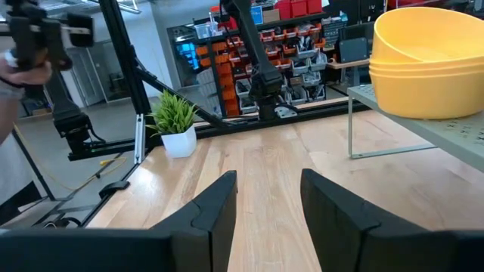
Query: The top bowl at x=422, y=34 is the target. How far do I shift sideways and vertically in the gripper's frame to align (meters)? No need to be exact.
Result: 0.19 right; 0.07 up
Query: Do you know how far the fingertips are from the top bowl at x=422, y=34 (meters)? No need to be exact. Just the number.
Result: 0.29
